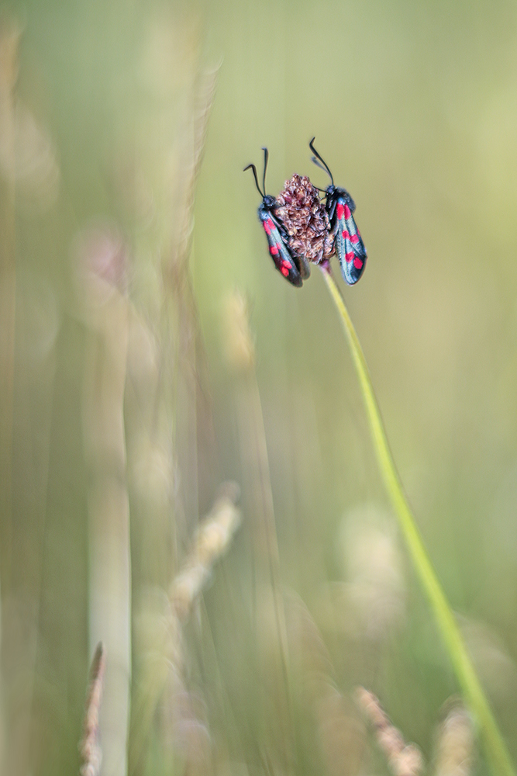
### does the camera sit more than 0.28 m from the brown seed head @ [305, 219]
no

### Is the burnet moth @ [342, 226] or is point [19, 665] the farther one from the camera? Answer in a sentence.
Point [19, 665] is further away.

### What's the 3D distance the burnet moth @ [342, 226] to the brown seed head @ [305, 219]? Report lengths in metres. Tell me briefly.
Looks like 0.007 m.

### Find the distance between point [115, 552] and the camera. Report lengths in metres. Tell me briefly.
Approximately 0.211 m.

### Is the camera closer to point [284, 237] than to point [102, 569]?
yes

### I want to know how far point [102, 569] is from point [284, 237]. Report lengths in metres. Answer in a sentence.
That's roughly 0.111 m.

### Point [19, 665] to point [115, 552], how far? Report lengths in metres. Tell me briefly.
Approximately 0.041 m.

